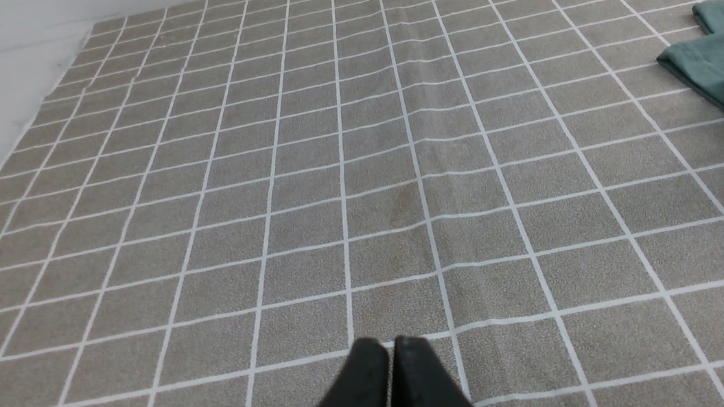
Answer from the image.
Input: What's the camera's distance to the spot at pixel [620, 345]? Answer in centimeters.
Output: Roughly 25.6 centimeters
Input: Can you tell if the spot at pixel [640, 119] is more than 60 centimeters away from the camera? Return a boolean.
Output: False
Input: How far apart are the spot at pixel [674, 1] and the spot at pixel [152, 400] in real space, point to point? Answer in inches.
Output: Roughly 18.4 inches
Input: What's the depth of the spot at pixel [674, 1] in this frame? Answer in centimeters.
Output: Roughly 48.7 centimeters
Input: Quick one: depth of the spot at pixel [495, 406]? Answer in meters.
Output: Roughly 0.247 meters
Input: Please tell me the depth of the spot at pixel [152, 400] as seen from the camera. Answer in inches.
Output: Roughly 11.4 inches
